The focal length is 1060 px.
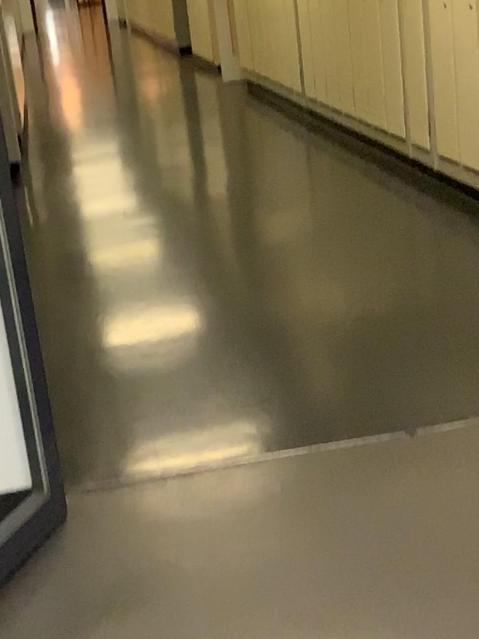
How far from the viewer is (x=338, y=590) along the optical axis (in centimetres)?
242

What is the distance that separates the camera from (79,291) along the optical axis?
4.74 m

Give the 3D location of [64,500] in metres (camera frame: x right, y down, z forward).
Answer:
(-0.48, 0.49, 2.91)

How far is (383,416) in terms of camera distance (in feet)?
10.5

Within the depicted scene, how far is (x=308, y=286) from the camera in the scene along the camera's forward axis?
447cm

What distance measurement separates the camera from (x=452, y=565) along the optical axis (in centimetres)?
247

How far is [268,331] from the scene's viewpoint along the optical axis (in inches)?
158

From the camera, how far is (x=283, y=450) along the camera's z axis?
10.0 feet

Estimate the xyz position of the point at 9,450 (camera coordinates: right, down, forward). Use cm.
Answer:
(-60, 34, 277)

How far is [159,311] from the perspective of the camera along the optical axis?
440 centimetres

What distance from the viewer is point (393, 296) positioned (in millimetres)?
4193
